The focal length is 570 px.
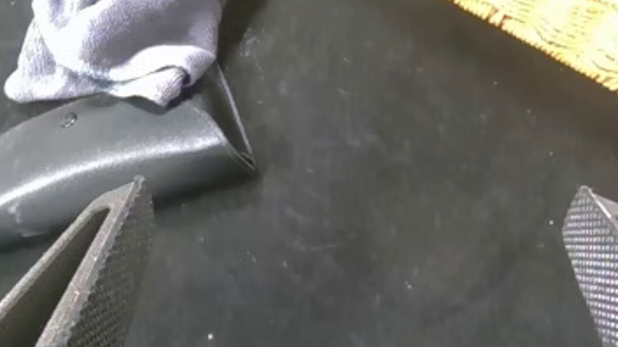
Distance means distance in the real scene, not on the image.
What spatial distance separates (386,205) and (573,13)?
0.405ft

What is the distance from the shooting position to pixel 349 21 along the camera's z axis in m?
0.33

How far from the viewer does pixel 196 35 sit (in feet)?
1.07

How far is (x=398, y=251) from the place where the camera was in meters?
0.29

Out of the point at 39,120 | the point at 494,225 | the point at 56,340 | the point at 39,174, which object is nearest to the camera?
the point at 56,340

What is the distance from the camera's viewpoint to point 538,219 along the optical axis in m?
0.28

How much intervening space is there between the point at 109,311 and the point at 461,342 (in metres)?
0.21

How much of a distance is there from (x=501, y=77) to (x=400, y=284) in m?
0.12

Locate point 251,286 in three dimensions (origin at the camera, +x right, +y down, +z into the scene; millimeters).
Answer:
(-30, 60, 298)

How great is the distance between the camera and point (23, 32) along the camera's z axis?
379 millimetres

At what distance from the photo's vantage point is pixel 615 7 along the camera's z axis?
0.779 feet

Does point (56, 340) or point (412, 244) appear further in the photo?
point (412, 244)

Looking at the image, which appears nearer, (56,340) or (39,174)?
(56,340)

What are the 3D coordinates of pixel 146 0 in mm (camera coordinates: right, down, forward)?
(-84, -88, 305)

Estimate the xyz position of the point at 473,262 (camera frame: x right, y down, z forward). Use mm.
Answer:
(82, 44, 278)

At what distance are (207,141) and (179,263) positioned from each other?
7.1 cm

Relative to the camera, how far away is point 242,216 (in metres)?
0.31

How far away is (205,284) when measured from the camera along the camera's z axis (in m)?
0.30

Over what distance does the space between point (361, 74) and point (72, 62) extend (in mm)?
153

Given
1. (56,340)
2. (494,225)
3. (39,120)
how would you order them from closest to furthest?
(56,340)
(494,225)
(39,120)

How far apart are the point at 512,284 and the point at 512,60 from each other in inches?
4.68

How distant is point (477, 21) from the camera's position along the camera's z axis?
317mm

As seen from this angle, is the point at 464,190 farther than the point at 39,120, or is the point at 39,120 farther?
the point at 39,120
